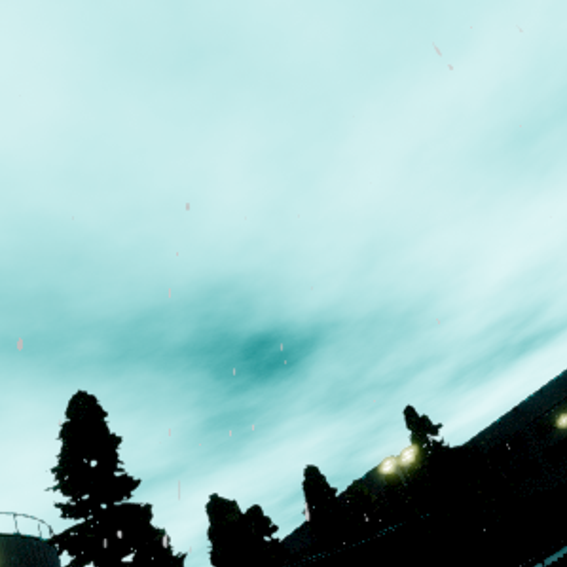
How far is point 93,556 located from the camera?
24.9m

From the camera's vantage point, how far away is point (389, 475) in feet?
157

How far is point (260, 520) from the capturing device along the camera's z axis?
58.9 meters

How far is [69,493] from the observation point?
2680cm
